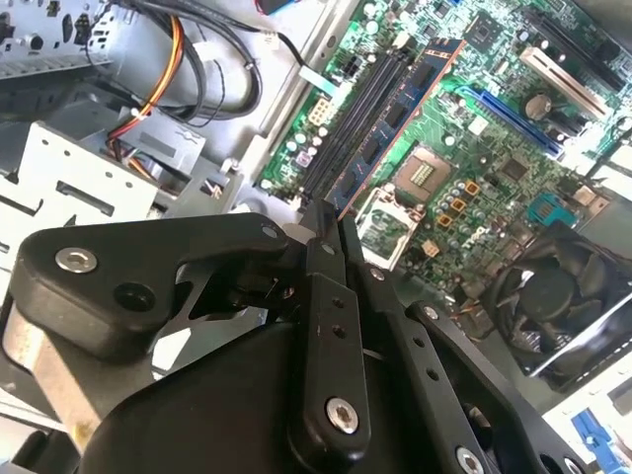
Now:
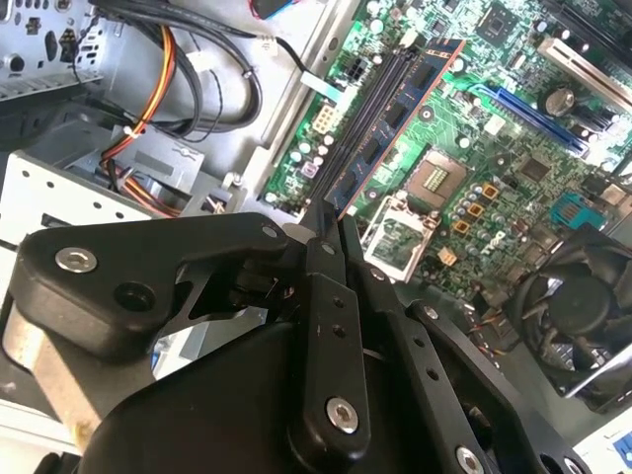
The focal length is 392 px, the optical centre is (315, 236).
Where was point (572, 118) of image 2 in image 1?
[549, 123]
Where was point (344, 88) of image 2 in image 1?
[339, 83]
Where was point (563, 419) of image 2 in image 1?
[527, 396]
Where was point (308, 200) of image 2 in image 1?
[301, 188]
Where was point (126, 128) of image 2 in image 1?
[134, 110]
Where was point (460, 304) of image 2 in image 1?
[441, 295]
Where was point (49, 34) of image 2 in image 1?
[66, 17]
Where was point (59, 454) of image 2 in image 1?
[46, 433]
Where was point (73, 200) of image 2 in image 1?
[87, 169]
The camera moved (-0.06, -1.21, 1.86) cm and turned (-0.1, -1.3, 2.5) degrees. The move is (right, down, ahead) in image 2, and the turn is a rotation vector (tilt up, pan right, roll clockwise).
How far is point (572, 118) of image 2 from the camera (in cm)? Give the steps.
Match in image 1: (549, 123)
Lens distortion: small
Without the rotation = (549, 123) rotated by (0.1, 1.3, -2.5) degrees = (556, 110)
Parallax in x = 556 - 572 = -16 px
Pixels from centre = 556 - 315 = 241 px
Depth = (focal length * move right - pixels from centre * move ahead) / parallax = (392 * (-0.06) - 241 * 1.86) / (-16) = (-23.52 - 448.26) / (-16) = -471.78 / (-16) = 29.5 cm
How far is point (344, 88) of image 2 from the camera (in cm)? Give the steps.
Match in image 1: (339, 83)
Lens distortion: small
Without the rotation = (339, 83) rotated by (0.1, 1.3, -2.5) degrees = (341, 81)
Parallax in y = 81 - 88 = -7 px, too small to triangulate
Depth: about 28.2 cm
